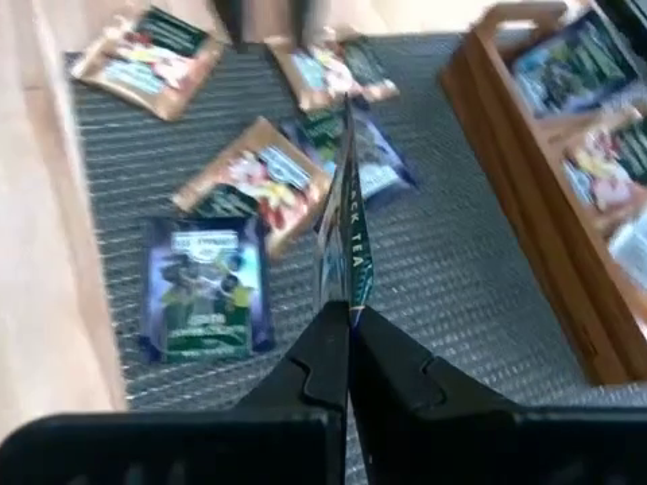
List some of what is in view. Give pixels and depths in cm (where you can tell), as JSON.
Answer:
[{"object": "wooden tray", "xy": [545, 202], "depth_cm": 27.3}, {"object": "dark green sachet", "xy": [343, 222]}]

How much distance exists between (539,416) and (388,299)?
8.62 inches

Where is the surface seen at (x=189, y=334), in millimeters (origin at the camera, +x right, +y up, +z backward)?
(-66, -45, -212)

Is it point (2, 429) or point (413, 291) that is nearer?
point (2, 429)

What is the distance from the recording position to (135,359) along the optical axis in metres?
0.204

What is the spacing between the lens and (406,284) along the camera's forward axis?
0.260m

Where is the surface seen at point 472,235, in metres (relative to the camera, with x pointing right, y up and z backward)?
(0.096, 0.005, -0.289)

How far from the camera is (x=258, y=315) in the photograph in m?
0.224

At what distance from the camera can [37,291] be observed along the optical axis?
20.3 centimetres

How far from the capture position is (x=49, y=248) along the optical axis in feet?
0.694

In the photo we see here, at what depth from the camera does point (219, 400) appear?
20.7cm

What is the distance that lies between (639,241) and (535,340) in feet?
0.262

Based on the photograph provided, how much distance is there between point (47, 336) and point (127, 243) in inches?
2.22

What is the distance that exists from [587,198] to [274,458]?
31.7cm

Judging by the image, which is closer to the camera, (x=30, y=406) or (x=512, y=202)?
(x=30, y=406)

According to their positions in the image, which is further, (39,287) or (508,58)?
(508,58)

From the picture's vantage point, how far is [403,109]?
1.032ft

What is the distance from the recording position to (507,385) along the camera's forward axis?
0.253 metres
